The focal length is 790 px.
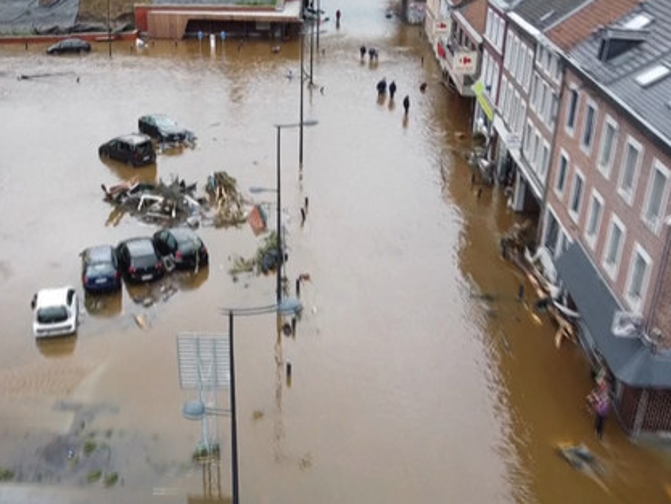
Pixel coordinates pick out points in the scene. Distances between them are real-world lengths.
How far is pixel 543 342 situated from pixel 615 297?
3959mm

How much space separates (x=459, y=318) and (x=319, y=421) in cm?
768

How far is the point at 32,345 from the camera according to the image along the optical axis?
25.2 m

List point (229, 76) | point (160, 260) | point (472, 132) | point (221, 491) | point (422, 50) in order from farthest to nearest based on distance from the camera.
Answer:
point (422, 50), point (229, 76), point (472, 132), point (160, 260), point (221, 491)

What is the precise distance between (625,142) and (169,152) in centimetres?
2644

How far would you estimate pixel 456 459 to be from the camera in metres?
21.2

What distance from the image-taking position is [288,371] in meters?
23.8

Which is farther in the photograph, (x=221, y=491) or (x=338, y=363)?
(x=338, y=363)

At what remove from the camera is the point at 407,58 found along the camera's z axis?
2618 inches

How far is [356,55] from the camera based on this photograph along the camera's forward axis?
67.1 meters

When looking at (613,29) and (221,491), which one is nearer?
(221,491)

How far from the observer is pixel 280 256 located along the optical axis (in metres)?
28.0

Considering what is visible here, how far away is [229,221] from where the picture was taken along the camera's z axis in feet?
112

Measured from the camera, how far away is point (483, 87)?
43733 millimetres

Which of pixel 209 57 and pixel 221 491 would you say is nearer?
pixel 221 491

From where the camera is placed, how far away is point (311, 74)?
56.2 m

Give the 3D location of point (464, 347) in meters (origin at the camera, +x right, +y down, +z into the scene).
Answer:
(4.17, 3.10, 26.15)

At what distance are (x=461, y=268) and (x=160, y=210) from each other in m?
13.4

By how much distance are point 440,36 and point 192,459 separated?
46.2 meters

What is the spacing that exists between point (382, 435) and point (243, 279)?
10.0 metres

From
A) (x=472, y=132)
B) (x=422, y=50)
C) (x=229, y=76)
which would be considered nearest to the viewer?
(x=472, y=132)

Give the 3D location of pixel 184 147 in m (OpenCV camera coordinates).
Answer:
(-8.48, -5.87, 43.66)

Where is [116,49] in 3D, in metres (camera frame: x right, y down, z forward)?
(-19.02, -17.65, 67.27)
